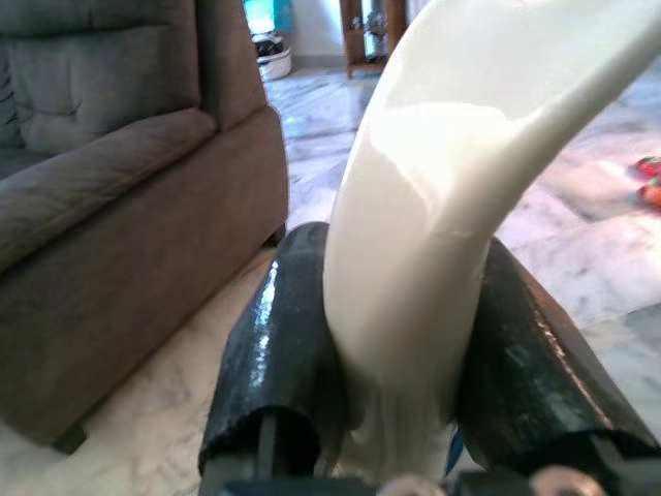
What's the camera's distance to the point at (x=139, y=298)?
roughly 0.904 m
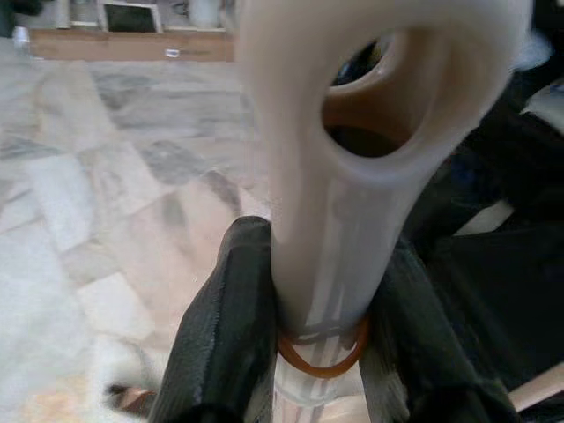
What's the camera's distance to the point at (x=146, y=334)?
roughly 0.800 m
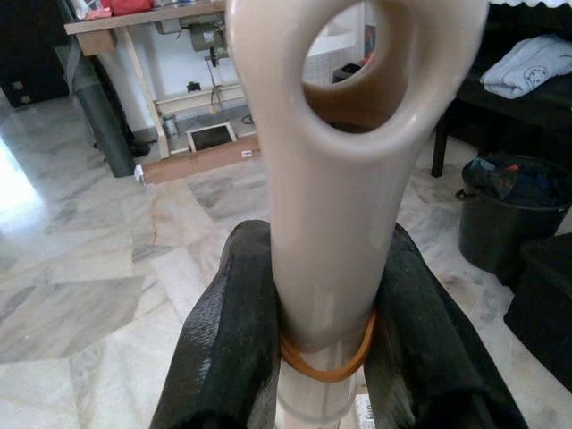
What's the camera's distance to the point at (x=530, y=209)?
roughly 0.891 m
